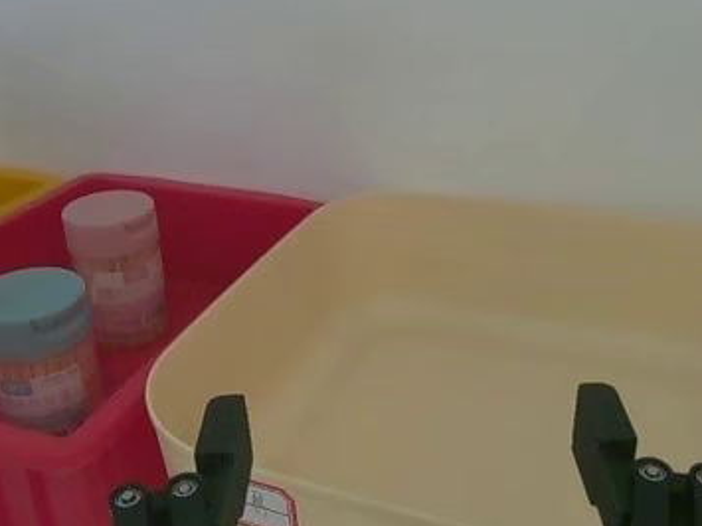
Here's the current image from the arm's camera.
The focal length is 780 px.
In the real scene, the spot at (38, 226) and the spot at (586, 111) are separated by 327 millimeters, point to point.
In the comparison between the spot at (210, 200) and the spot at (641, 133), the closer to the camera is the spot at (641, 133).
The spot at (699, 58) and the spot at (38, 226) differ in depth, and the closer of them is the spot at (699, 58).
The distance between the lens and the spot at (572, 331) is 452 millimeters.
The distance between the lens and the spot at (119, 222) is 418 millimeters.
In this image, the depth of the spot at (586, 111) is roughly 419 millimeters.
